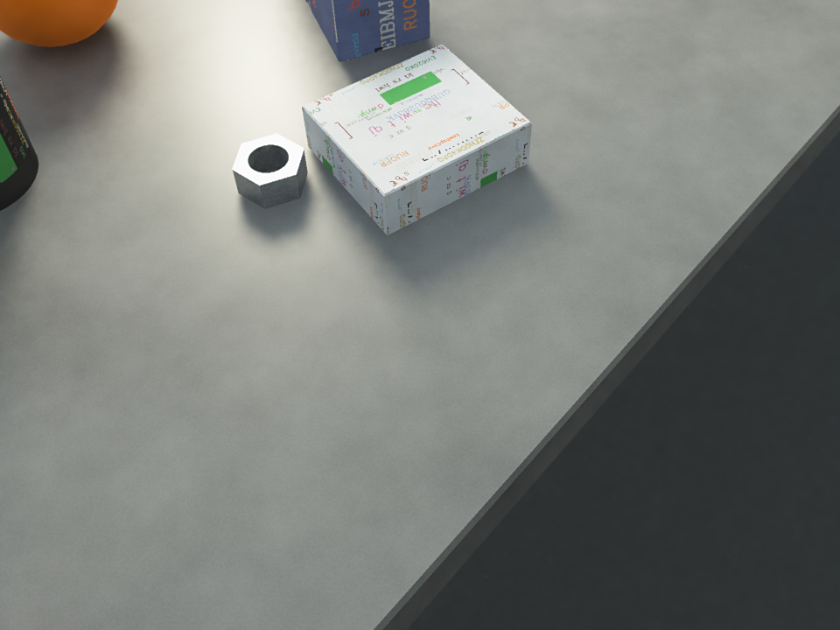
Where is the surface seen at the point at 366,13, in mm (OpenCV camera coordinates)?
(-30, -166, 526)

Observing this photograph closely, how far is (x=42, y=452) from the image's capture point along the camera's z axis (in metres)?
0.395

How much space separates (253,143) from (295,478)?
182 millimetres

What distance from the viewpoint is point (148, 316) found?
43.7 cm

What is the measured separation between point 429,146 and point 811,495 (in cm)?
99.0

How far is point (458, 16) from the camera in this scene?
0.568 m

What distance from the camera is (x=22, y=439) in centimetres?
39.9

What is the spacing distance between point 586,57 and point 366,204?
0.169m

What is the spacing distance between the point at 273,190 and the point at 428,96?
0.091 m

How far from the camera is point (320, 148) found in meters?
0.486

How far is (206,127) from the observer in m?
0.514

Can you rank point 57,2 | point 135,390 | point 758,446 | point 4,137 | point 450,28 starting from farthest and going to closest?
point 758,446 > point 450,28 > point 57,2 > point 4,137 > point 135,390

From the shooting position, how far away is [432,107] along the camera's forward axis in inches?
18.77

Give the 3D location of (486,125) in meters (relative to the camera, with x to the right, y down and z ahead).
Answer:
(0.032, -0.093, 0.467)

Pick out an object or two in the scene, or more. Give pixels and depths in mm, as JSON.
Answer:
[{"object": "box", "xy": [416, 136], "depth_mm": 464}]

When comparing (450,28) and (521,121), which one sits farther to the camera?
(450,28)

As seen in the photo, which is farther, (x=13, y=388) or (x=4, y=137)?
(x=4, y=137)

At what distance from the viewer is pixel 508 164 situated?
0.481 meters
